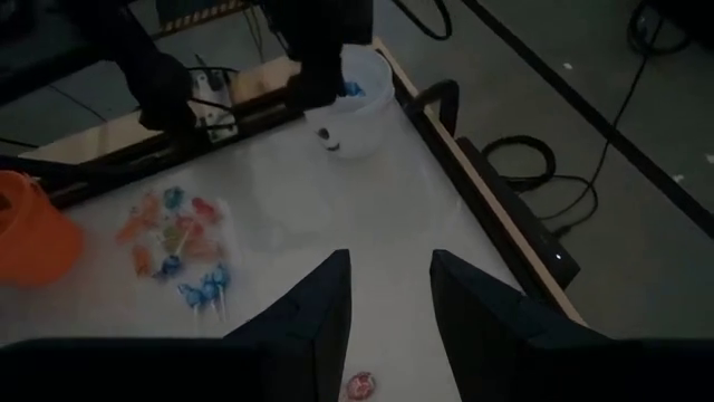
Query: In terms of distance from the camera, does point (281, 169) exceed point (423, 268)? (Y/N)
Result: Y
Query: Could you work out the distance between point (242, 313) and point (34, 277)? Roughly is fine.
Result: 12 in
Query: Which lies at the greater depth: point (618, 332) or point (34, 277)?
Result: point (618, 332)
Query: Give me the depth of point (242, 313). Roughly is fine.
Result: 19 in
